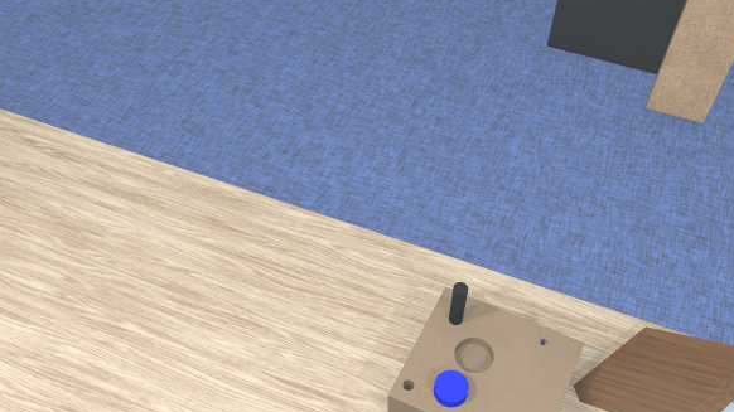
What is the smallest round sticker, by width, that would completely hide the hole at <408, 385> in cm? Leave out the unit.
1.3

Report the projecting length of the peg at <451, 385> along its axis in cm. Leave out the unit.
1.4

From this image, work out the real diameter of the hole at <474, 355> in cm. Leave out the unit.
4.6

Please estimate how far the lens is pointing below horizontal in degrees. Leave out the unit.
50

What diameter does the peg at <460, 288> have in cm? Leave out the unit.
1.7

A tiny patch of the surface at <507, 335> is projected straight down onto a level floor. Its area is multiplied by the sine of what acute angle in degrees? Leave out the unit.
90

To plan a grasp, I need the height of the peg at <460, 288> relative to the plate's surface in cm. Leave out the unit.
6.7

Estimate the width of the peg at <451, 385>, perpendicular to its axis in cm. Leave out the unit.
3.8

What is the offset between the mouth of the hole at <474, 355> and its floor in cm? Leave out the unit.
1.5

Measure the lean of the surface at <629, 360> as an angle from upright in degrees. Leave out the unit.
47

